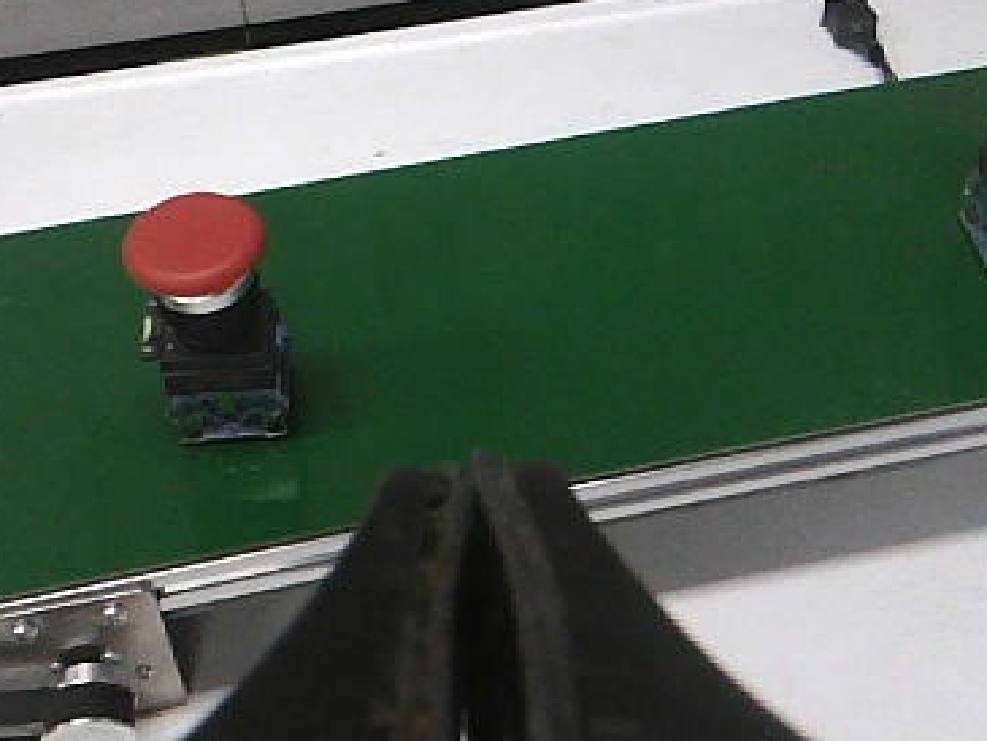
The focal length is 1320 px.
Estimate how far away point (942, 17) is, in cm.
64.2
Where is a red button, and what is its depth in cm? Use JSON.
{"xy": [198, 242], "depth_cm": 35.7}
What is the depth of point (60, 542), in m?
0.378
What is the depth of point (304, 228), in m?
0.463
